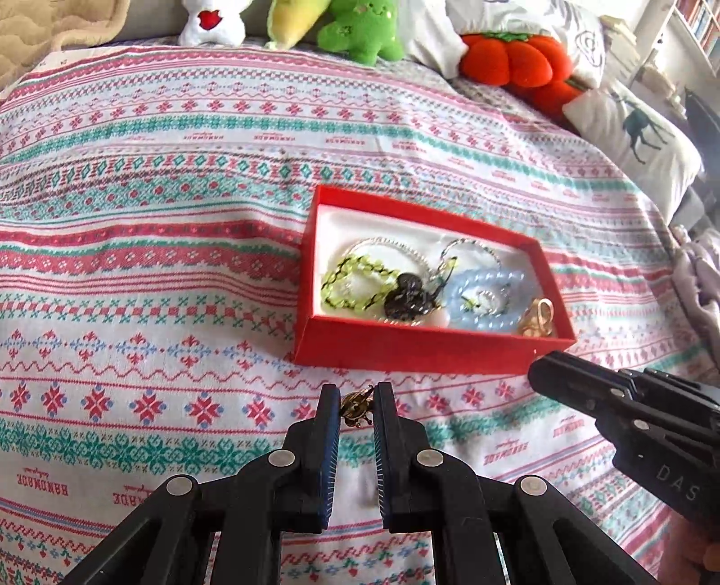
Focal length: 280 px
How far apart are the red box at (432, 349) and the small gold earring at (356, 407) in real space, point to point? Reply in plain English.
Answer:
Best guess: 66 mm.
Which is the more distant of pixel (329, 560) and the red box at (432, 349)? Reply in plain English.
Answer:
The red box at (432, 349) is farther.
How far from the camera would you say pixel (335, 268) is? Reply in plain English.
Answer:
About 182 mm from the camera.
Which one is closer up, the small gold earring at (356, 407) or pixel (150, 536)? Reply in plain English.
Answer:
Pixel (150, 536) is closest.
